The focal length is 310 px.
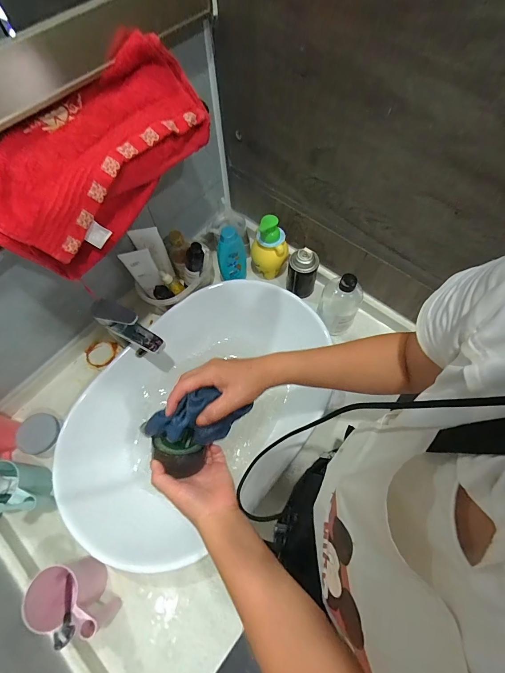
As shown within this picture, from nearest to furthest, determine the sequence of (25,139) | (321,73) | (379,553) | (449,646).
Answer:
(449,646)
(379,553)
(25,139)
(321,73)

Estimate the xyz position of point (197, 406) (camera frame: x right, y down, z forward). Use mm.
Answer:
(-67, 85, 382)

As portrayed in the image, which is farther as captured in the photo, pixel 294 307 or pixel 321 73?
pixel 294 307

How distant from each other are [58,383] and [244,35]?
0.72m

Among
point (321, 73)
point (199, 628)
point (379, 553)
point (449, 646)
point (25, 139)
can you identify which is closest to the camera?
point (449, 646)

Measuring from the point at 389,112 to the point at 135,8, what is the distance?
409mm

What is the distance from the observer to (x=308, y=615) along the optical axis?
305mm

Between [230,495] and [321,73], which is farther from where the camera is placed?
[321,73]

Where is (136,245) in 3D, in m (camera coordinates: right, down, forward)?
(-0.240, -0.189, 0.651)

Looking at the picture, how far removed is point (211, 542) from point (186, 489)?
68 mm

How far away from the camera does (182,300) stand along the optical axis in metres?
0.69

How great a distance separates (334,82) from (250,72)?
144 millimetres

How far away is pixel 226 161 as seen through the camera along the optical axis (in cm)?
69.6

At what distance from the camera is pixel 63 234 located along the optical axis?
0.38 meters

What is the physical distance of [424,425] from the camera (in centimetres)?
26.4

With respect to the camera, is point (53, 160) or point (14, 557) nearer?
point (53, 160)

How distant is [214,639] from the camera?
1.598 ft

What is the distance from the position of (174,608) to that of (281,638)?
31.3 centimetres

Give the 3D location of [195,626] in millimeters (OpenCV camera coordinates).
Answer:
(-89, 457, 495)

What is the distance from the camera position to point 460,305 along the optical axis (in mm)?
277

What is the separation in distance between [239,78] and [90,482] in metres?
0.75

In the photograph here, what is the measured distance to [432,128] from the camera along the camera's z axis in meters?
0.39

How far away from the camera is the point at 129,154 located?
0.40m
